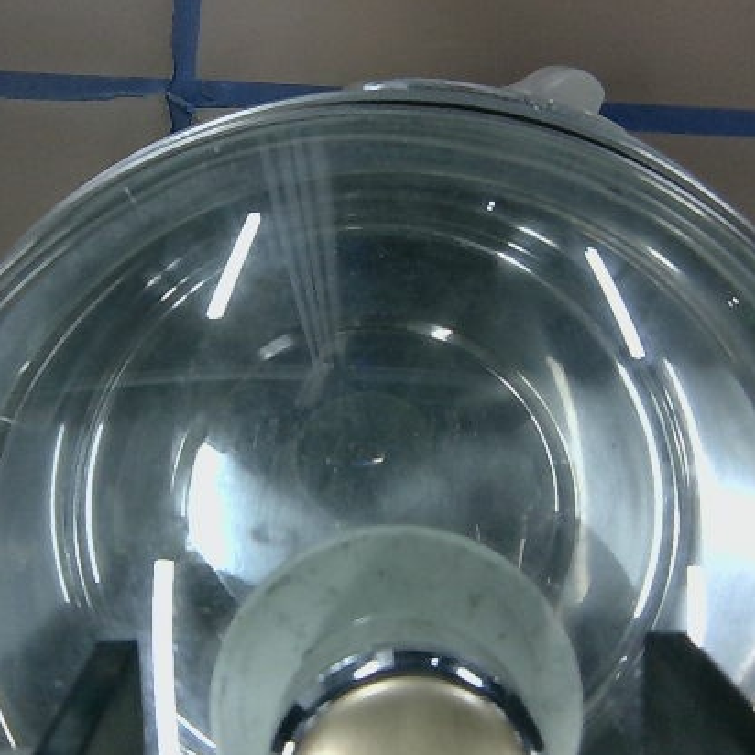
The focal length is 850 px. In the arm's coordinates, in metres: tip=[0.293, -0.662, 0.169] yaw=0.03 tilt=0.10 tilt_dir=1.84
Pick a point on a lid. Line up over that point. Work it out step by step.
Lid: pixel (301, 413)
Where the gripper would land: (385, 655)
Error right in the picture ~ -0.022 m
Error up in the picture ~ 0.034 m
Picture right, in the arm's axes = (cos(yaw), sin(yaw)) = (cos(0.03), sin(0.03)) = (1.000, 0.030)
Picture up, in the arm's axes = (-sin(yaw), cos(yaw)) = (-0.030, 1.000)
Move = error right * picture right + error up * picture up = -0.022 * (1.000, 0.030) + 0.034 * (-0.030, 1.000) = (-0.023, 0.033) m
Target = tip + move = (0.293, -0.662) + (-0.023, 0.033) = (0.270, -0.629) m
Distance to move = sqrt((-0.023)**2 + 0.033**2) = 0.040 m
Lined up before the move (within 0.02 m)? 0.040 >= 0.02, so no
